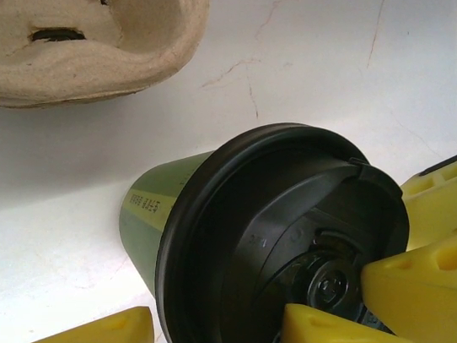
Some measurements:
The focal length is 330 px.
For the brown moulded-pulp cup carrier to be deleted by the crop, which half of the frame should be trimmed off, right or left?
Options: right | left
Answer: left
Sorting by position in the frame with the lowest in the image listed first, which of the round black plastic lid or the brown moulded-pulp cup carrier comes first?
Options: the round black plastic lid | the brown moulded-pulp cup carrier
Answer: the round black plastic lid
Quick one, camera's view: which side of the brown moulded-pulp cup carrier is farther from the gripper, right or left?
Options: right | left
Answer: left
If you rotated this photo by 180 degrees, would the round black plastic lid be the higher of the two, compared with the brown moulded-pulp cup carrier?
Options: no | yes
Answer: yes
